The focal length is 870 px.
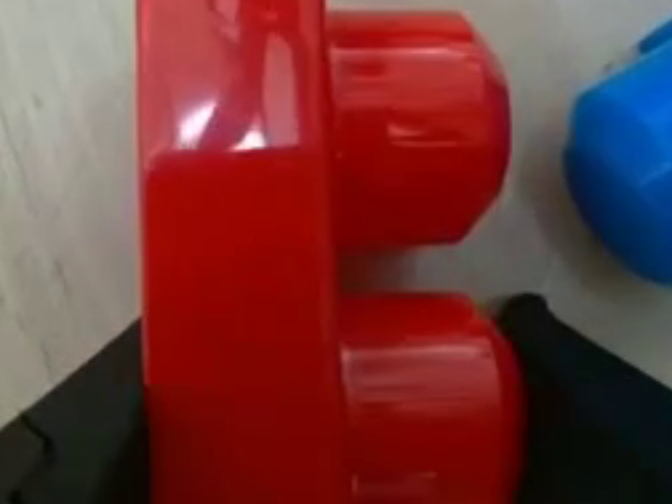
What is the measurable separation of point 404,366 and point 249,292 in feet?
0.06

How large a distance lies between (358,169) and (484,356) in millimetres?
22

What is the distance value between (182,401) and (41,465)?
0.01 meters

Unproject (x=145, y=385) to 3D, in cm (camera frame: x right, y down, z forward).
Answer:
(-1.8, 1.2, 7.9)

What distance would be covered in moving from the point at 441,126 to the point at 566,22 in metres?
0.04

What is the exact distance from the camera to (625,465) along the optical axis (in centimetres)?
7.2

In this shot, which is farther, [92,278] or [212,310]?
[92,278]

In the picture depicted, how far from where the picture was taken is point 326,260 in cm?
7.9

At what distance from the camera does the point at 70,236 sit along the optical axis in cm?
10.7

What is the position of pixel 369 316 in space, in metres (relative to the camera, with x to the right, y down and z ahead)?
(0.003, 0.006, 0.088)

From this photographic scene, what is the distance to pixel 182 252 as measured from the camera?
0.08 meters

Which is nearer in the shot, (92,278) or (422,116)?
(422,116)

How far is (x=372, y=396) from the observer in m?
0.08

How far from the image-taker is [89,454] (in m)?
0.07

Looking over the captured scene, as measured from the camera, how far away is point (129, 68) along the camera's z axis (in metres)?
0.11

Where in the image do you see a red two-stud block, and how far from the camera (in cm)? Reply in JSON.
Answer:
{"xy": [236, 236], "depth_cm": 7.7}

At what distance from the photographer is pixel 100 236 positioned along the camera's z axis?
0.350ft
